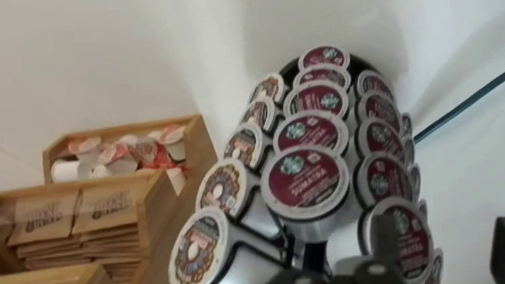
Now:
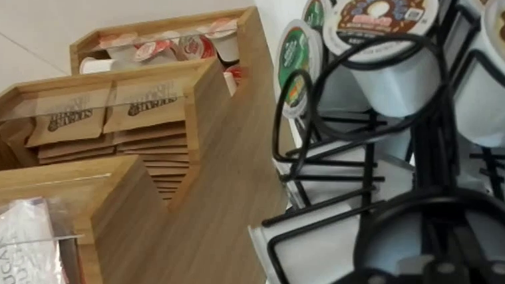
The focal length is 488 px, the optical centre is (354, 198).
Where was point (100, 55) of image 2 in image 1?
[68, 158]
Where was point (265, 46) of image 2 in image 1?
[209, 146]
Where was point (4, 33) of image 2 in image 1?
out of view
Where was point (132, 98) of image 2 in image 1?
[95, 204]
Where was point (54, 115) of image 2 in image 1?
[31, 219]
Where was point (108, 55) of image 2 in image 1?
[76, 157]
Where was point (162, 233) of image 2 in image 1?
out of view
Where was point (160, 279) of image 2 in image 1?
out of view
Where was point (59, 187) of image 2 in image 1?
out of view
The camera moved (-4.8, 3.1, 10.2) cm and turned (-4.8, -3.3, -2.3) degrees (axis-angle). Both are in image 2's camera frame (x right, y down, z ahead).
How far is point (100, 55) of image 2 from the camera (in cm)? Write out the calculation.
Match in image 1: (68, 158)
Lens distortion: small
Without the rotation = (68, 158) rotated by (4.8, 3.3, 2.3) degrees = (104, 108)
Shift in y = 108 - 55 = 53 px
Pixels from centre = 108 - 198 = -90 px
Depth = (focal length · move down - pixels from centre · move ahead) / shift = (488 · 3.1 - (-90) · 10.2) / 53 = (1512.8 - (-918)) / 53 = 2430.8 / 53 = 45.9 cm
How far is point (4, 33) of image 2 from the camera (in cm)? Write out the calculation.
Match in image 1: out of view, so can't triangulate
Depth by eye ≈ 50.1 cm
